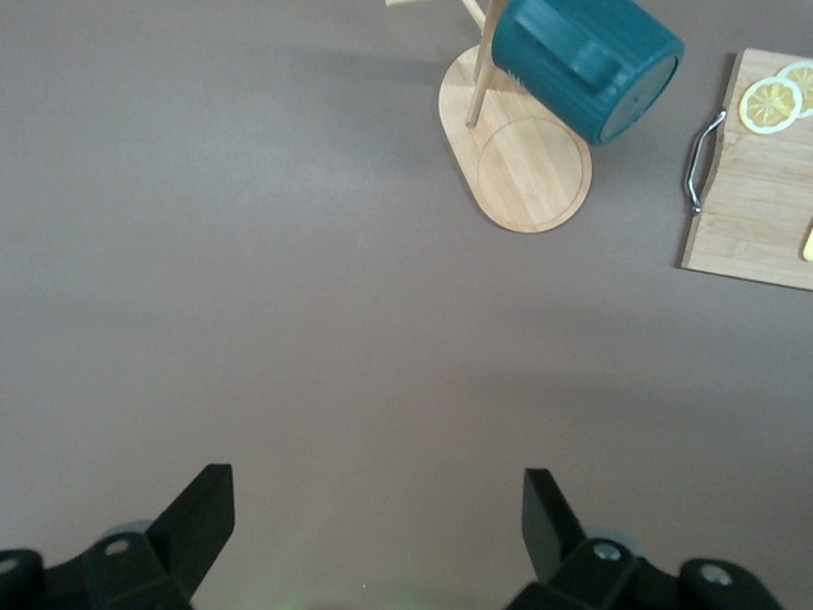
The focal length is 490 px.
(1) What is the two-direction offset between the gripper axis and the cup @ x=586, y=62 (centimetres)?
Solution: right 10.8 centimetres; up 18.9 centimetres
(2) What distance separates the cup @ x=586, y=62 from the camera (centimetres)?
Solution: around 27.1 centimetres
